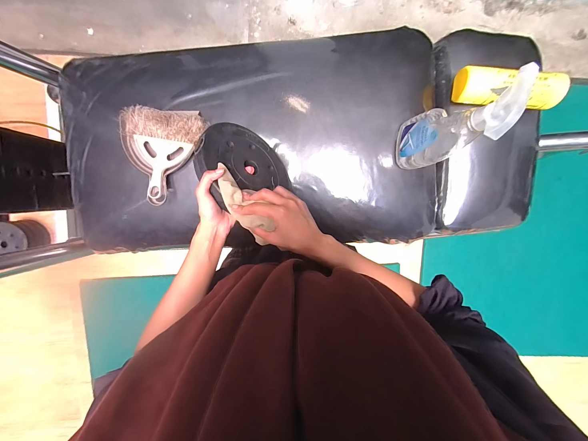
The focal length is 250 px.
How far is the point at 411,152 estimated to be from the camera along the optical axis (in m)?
0.464

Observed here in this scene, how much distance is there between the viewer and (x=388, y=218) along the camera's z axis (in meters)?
0.545

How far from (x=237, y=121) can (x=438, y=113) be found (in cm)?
37.4

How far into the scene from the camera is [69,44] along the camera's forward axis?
108.5 centimetres

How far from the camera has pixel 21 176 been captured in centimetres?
66.2

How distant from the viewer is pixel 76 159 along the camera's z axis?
0.579m

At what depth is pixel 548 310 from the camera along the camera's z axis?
3.808ft

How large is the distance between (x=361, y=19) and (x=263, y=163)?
3.145 ft

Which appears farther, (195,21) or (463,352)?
(195,21)

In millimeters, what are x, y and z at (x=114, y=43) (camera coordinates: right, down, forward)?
(-776, -762, 1091)

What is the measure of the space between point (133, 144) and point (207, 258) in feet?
1.074

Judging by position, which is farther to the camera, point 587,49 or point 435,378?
point 587,49

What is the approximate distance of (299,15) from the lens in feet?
3.374

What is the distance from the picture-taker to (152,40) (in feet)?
3.521

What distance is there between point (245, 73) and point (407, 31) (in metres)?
0.351

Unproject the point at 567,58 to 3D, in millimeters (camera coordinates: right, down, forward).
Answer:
(1074, -638, 995)

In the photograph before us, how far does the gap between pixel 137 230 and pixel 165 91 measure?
12.46 inches

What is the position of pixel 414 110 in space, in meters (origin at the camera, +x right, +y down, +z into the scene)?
(0.242, -0.221, 0.507)

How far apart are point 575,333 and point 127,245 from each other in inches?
64.68

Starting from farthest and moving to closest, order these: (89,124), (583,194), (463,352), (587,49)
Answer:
(587,49), (583,194), (89,124), (463,352)

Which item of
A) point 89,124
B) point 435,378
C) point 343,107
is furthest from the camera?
point 89,124

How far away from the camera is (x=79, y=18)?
42.15 inches

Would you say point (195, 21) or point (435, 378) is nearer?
point (435, 378)
